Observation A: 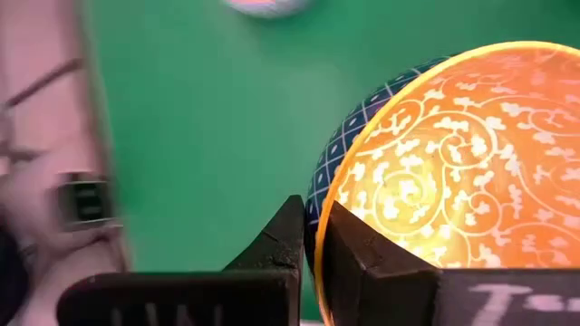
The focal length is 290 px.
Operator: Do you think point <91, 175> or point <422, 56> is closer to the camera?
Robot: point <422, 56>
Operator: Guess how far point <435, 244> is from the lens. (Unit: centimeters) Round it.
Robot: 14
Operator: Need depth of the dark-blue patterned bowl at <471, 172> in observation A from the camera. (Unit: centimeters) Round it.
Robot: 13
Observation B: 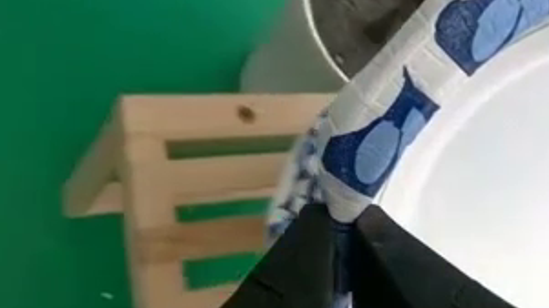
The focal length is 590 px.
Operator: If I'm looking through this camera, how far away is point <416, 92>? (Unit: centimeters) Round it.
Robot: 10
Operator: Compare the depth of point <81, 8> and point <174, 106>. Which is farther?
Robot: point <81, 8>
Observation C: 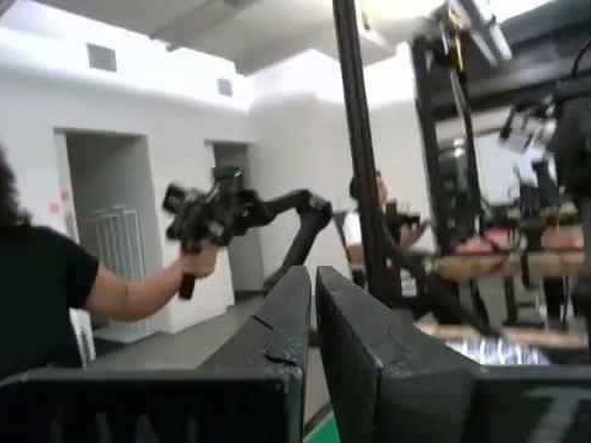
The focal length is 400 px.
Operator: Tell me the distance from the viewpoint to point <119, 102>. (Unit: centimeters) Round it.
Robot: 377
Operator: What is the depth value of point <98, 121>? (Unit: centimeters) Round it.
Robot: 359
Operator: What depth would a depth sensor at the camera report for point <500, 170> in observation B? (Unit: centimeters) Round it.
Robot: 14
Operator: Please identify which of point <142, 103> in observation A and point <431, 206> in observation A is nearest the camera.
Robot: point <431, 206> in observation A
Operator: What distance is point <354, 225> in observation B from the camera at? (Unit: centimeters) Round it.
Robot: 10
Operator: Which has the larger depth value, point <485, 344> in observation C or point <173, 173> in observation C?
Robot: point <173, 173> in observation C
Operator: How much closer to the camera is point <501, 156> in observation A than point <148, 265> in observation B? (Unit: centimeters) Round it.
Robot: 10
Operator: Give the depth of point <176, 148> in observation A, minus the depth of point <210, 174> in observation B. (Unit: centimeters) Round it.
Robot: 5
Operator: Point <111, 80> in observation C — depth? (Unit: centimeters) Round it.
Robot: 373
